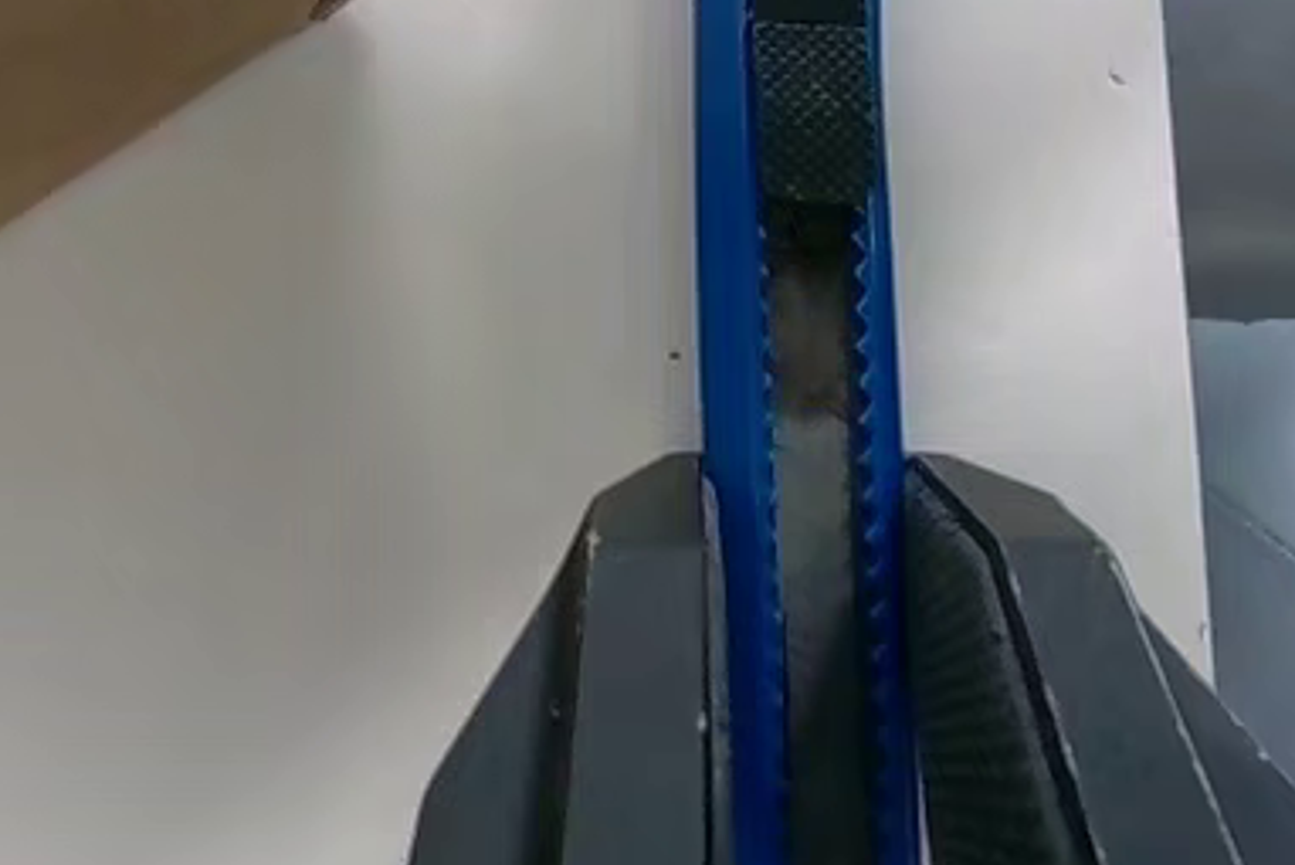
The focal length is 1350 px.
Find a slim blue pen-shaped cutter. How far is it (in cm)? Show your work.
Location: (805, 449)
Endpoints: (701, 383), (898, 375)
Size in pixels = √((898 - 701)² + (383 - 375)²) = 197 px
Physical size ≈ 1.5 cm
Depth = focal length × physical size / size in pixels = 1350 × 1.5 / 197 = 10.3 cm
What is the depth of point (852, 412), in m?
0.098
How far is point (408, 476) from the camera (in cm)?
11.4
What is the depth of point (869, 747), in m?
0.091
